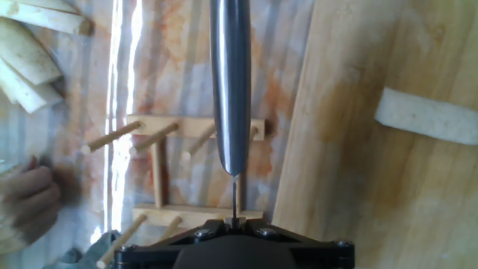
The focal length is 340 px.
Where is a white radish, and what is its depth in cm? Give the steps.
Pixel: (22, 51)
Endpoints: (9, 64), (37, 41)
Apparent span = √((37 - 9)² + (64 - 41)²) = 36 px
Physical span ≈ 4.0 cm
Depth = focal length × physical span / apparent span = 340 × 4.0 / 36 = 37.8 cm
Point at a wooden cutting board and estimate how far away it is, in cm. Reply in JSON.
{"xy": [379, 185], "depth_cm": 34.8}
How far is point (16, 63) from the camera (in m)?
0.365
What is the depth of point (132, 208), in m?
0.422
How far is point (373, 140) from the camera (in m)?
0.338
